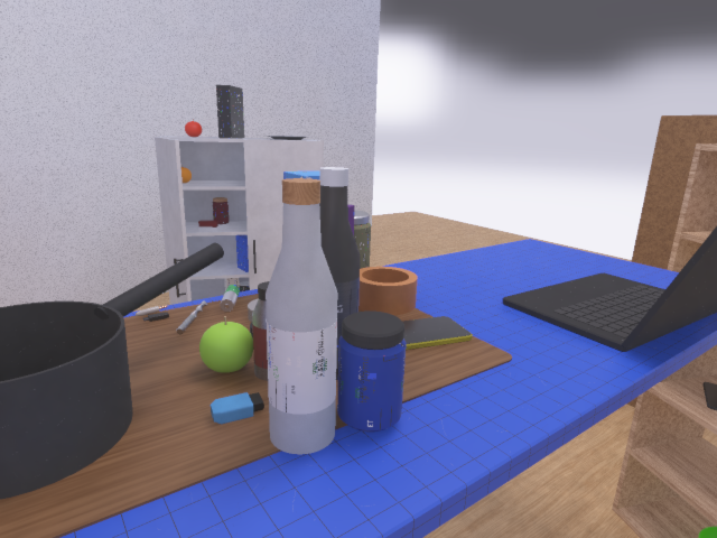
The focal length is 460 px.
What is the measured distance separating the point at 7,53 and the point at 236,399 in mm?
2648

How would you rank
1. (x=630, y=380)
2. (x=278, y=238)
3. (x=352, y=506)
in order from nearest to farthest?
(x=352, y=506) → (x=630, y=380) → (x=278, y=238)

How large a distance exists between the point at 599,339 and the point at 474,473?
1.153 ft

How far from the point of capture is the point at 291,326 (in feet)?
1.21

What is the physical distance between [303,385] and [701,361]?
57.35 inches

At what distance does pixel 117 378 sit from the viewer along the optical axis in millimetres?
401

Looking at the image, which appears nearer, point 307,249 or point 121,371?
point 307,249

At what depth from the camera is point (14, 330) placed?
0.46 meters

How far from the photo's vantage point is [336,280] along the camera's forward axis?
488 mm

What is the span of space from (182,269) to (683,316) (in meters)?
0.69

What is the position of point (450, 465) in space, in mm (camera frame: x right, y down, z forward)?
(79, 168, 397)

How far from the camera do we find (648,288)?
0.84 m

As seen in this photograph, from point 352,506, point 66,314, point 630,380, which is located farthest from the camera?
point 630,380

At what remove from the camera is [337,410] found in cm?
45.1

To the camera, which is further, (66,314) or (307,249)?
(66,314)

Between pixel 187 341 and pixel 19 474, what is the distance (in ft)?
0.88

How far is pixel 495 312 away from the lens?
0.74 metres

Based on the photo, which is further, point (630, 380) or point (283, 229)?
point (630, 380)

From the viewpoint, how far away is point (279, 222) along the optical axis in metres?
2.23

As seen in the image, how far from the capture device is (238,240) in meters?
2.32

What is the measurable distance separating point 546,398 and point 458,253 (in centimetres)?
61.6

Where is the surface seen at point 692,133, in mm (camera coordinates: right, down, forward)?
(1243, -502, 1724)

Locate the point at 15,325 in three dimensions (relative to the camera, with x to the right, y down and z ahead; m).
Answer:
(-0.340, 0.056, 0.459)
